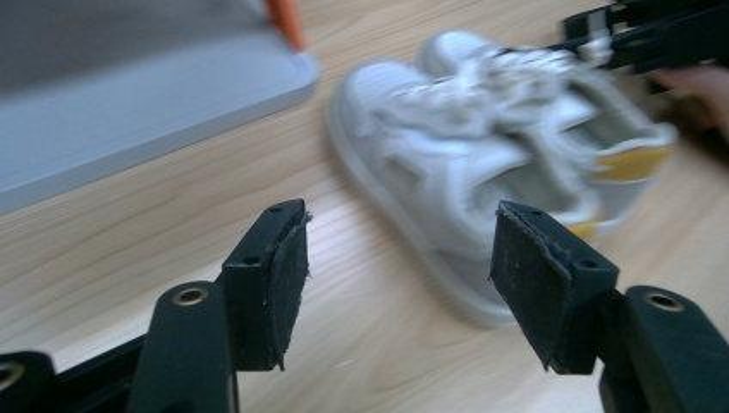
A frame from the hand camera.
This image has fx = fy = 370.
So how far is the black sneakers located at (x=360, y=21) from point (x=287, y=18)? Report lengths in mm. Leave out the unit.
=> not in frame
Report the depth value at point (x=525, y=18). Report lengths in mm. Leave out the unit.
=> 346
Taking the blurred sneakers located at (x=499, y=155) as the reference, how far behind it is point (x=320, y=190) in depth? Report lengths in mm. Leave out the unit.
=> 45
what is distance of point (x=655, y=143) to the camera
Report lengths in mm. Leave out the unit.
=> 158
